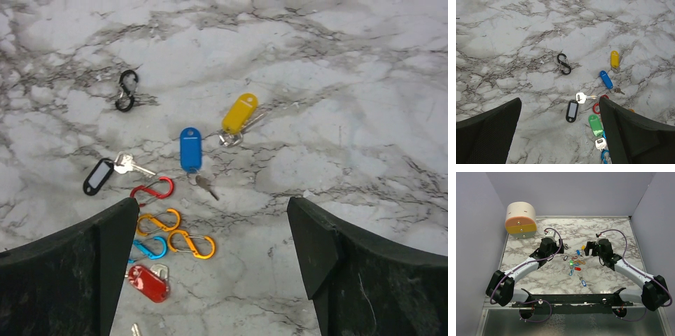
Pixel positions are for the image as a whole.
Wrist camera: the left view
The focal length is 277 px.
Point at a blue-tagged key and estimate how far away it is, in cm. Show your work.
Pixel: (190, 148)
Edge pixels: (190, 127), (190, 173)
Size in the image = 173 - 127 = 46 px
True size ≈ 4.9 cm
Distance from the camera = focal length × true size / size in the image = 277 × 4.9 / 46 = 29.5 cm
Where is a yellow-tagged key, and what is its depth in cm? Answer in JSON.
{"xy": [239, 113], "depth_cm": 28.6}
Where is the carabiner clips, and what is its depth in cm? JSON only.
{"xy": [190, 243], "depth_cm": 27.4}
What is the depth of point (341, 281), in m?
0.09
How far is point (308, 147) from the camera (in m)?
0.27
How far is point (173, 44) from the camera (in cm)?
32.1
